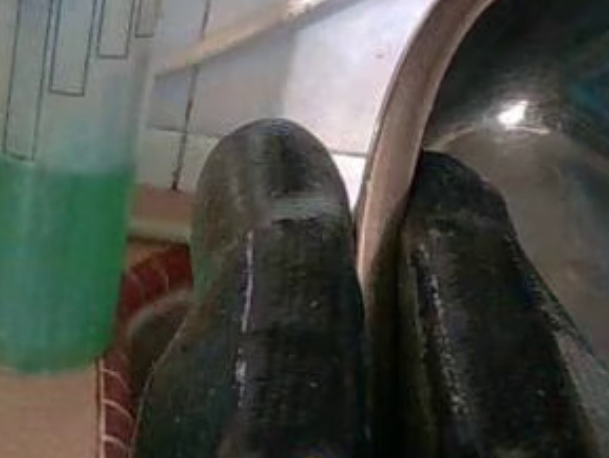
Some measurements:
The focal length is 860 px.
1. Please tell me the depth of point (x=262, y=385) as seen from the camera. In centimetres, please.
6.1 cm
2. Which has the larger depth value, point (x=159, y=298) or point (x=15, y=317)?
point (x=159, y=298)
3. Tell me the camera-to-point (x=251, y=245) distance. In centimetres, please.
7.4 cm
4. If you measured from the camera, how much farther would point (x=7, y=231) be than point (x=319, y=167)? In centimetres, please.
20.5 cm
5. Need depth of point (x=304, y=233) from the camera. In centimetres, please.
7.5 cm
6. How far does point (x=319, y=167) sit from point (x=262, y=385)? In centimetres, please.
3.3 cm
